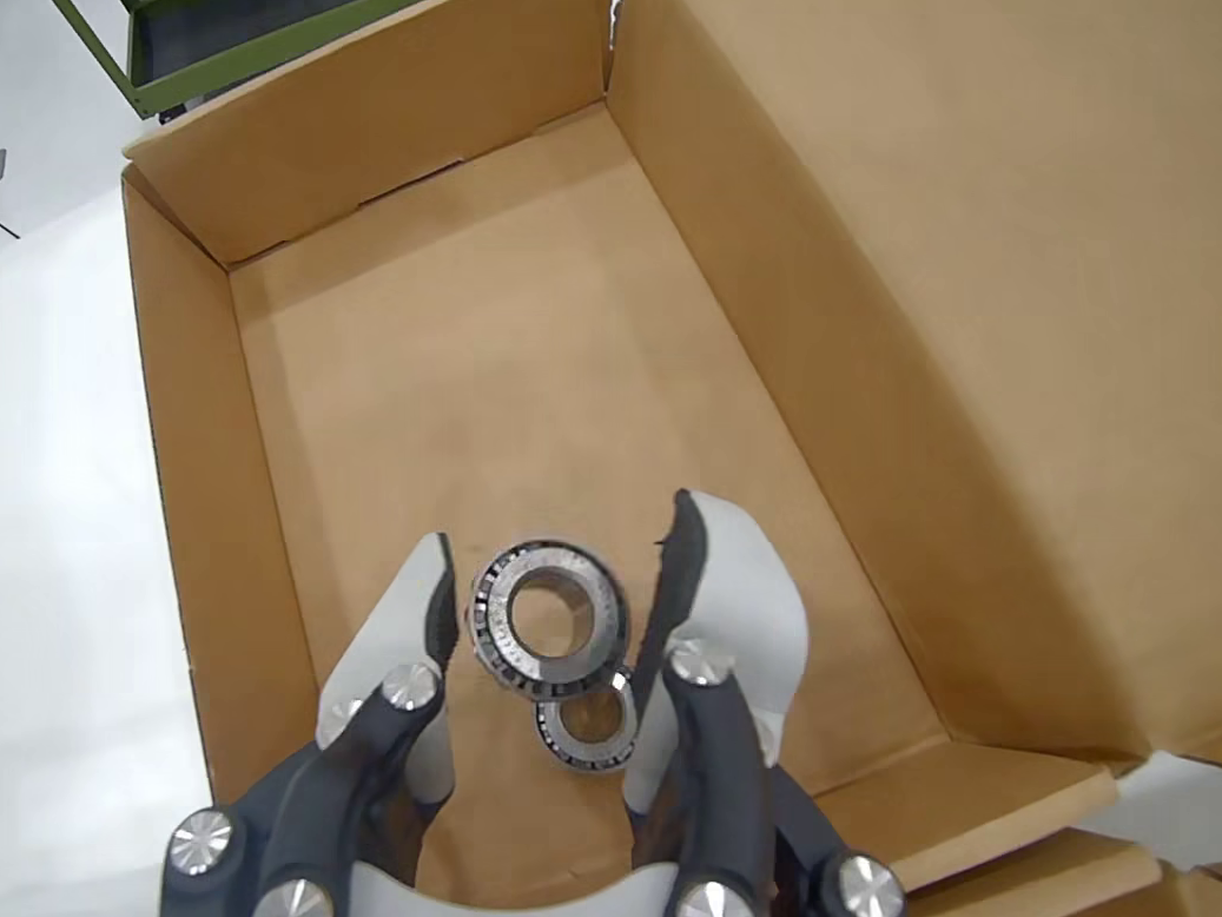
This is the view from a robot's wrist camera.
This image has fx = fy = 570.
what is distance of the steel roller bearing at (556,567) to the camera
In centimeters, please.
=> 12.1 cm
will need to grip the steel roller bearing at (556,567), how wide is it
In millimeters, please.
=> 34 mm
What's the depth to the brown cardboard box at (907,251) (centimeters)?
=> 14.0 cm
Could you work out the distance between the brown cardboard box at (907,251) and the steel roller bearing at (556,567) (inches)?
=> 4.8 in
